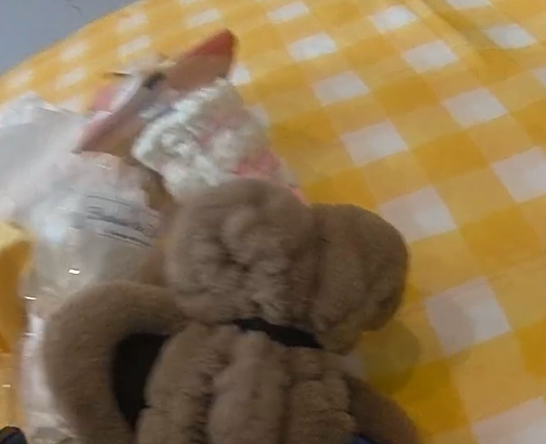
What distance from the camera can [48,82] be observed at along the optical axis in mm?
433

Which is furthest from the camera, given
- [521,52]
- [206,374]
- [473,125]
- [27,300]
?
[521,52]

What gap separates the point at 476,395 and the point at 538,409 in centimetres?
2.5

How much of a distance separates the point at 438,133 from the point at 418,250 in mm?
73

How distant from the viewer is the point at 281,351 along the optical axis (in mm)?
143

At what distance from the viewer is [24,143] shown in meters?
0.258

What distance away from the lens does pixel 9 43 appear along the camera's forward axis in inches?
56.99

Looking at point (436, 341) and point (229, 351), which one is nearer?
point (229, 351)

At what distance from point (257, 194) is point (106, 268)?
0.060 m

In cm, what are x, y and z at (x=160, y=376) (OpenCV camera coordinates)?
(-2.9, 4.1, 13.6)

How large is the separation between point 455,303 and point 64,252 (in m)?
0.149

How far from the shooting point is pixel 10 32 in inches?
56.21

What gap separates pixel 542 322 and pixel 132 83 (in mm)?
200

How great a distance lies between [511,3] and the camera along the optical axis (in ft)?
1.065

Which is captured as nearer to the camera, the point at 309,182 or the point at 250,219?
the point at 250,219

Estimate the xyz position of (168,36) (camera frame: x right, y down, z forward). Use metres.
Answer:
(-0.079, -0.151, 0.412)

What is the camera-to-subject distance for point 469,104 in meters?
0.271

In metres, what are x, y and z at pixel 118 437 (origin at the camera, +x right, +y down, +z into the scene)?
(-0.042, 0.059, 0.134)

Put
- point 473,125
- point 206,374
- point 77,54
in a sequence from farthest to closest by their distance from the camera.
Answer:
point 77,54, point 473,125, point 206,374

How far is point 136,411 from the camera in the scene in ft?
0.453

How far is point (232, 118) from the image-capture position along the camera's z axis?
200 millimetres

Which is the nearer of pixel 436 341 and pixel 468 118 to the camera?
pixel 436 341

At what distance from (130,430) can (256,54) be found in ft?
0.917
